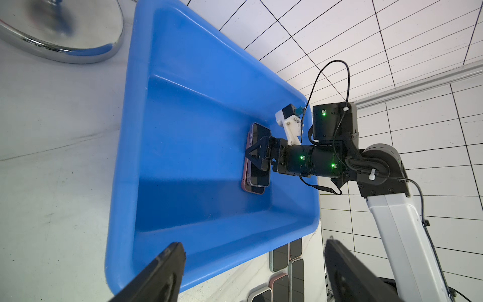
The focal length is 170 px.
What's the distance from the claw tips to the darker phone near (257, 176)? Roughly is fine. Answer in a sentence. -> The fingertips are 0.32m from the darker phone near (257, 176).
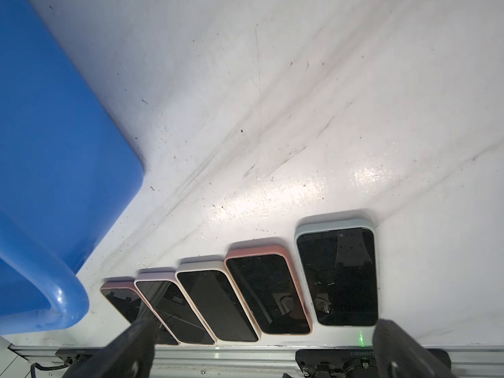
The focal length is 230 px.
What's the distance from the claw tips to the pink-cased phone near (267, 250)? Roughly is fine. Answer in a sentence. -> The fingertips are 0.14m from the pink-cased phone near (267, 250).
